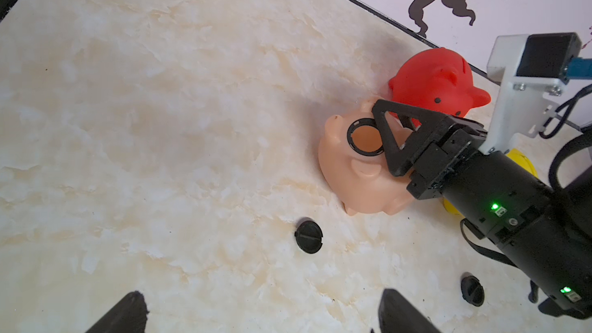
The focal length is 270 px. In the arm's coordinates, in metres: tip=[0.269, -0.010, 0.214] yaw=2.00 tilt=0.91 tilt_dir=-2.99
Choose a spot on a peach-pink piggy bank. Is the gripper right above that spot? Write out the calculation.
Peach-pink piggy bank: pixel (352, 172)
Where the gripper would land: (192, 285)
Error right in the picture ≈ 0.156 m
Error up in the picture ≈ 0.106 m
Picture right, in the arm's axes = (cos(yaw), sin(yaw)) = (cos(2.00), sin(2.00)) = (-0.416, 0.909)
Picture up, in the arm's axes = (-sin(yaw), cos(yaw)) = (-0.909, -0.416)
Move = error right × picture right + error up × picture up = 0.156 × (-0.416, 0.909) + 0.106 × (-0.909, -0.416) = (-0.161, 0.098) m
Target = tip + move = (0.269, -0.010) + (-0.161, 0.098) = (0.108, 0.088) m
Distance to move = √((-0.161)² + 0.098²) = 0.188 m
Lined up (within 0.02 m)? 0.188 ≥ 0.02, so no
